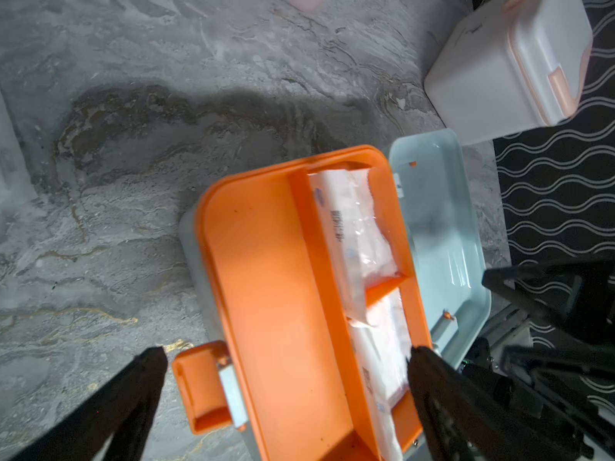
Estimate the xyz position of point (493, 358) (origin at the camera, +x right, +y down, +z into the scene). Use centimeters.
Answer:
(36.6, 23.6, 55.1)

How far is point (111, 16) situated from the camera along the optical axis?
0.694 feet

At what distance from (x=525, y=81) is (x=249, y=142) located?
0.385m

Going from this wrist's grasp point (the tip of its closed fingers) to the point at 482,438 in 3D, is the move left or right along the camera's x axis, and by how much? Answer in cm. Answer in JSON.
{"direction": "right", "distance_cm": 4.9}

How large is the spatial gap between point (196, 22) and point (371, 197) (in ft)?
0.805

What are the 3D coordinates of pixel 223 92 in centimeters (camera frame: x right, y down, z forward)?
(-9.1, -13.9, 26.6)

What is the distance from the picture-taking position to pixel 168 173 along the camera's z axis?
0.236 m

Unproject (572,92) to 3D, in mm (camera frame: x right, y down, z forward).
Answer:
(366, -180, 377)

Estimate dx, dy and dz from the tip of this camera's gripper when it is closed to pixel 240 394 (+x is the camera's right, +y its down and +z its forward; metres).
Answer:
(-0.030, 0.038, 0.045)

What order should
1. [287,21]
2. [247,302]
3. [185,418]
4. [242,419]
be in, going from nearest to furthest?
[242,419], [247,302], [185,418], [287,21]

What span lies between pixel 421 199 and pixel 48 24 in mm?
375

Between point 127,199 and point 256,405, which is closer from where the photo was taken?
point 256,405

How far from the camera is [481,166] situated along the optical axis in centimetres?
55.5

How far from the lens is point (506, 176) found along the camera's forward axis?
24.58 inches

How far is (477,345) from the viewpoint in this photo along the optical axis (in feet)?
1.659

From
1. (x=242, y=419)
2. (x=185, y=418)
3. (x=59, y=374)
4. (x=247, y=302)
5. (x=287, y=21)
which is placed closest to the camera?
(x=242, y=419)

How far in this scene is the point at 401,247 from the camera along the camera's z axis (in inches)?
8.82

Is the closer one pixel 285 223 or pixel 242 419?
pixel 242 419

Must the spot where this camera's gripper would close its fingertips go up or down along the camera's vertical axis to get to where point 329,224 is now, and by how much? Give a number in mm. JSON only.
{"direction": "up", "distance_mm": 50}

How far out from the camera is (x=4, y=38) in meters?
0.174

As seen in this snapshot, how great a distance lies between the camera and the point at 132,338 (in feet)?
0.719

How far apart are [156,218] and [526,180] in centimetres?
72.3

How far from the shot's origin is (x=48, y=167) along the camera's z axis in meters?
0.188

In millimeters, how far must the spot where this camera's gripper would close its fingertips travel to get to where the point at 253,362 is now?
85

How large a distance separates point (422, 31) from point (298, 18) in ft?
0.894

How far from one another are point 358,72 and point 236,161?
0.236 m

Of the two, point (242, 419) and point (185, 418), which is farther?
point (185, 418)
